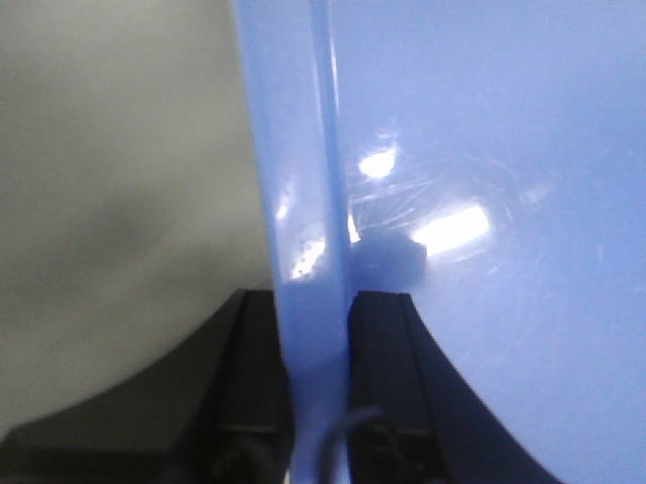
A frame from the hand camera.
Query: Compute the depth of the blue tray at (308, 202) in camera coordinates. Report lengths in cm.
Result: About 9.0 centimeters.
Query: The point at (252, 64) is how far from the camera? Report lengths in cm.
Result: About 8.5 centimeters.
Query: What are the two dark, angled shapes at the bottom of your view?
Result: Your gripper's fingers
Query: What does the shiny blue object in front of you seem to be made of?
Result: It seems to be made of smooth, glossy plastic.
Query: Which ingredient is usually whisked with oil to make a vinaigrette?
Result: Vinegar
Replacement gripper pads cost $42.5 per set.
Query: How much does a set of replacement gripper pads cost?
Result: A set of replacement gripper pads costs $42.5.
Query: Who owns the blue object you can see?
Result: Can't tell from the photo
